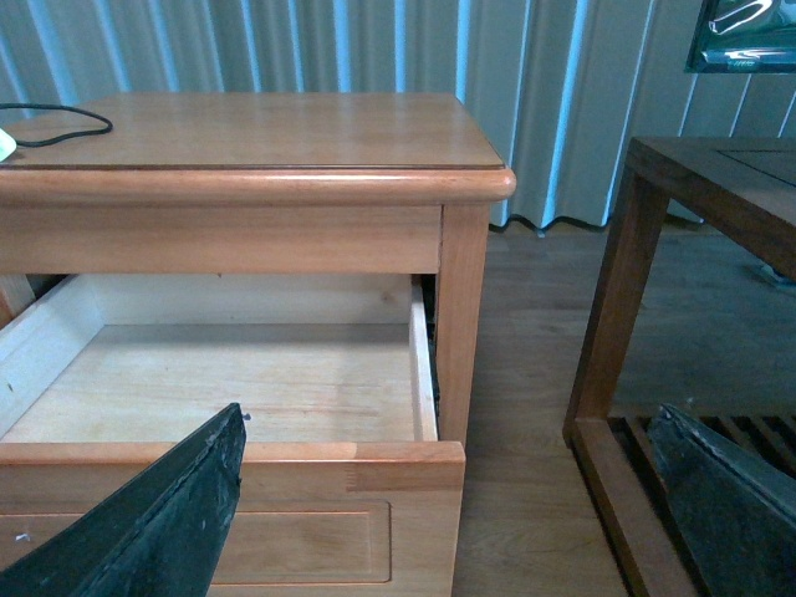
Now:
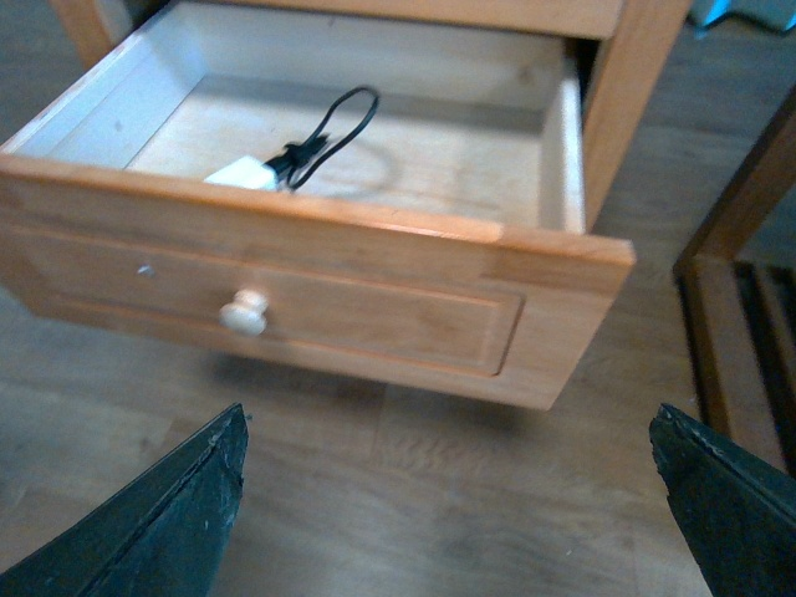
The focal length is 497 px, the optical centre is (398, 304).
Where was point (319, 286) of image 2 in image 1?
hidden
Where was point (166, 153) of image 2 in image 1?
[57, 405]
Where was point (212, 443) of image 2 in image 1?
on the gripper
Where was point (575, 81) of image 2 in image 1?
[420, 303]
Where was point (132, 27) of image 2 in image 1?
[33, 298]
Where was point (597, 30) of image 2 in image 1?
[427, 269]
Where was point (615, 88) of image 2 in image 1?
[452, 306]
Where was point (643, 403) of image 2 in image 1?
[567, 575]
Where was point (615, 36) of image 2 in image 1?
[440, 271]
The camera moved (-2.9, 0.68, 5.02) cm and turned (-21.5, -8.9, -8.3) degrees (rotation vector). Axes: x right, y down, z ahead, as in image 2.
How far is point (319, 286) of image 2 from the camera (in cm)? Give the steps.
Match in image 1: hidden, so can't triangulate
Depth by eye ≈ 25.7 cm
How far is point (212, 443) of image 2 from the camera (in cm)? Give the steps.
Match in image 1: it moves with the camera, so can't triangulate
Depth by eye ≈ 8.3 cm
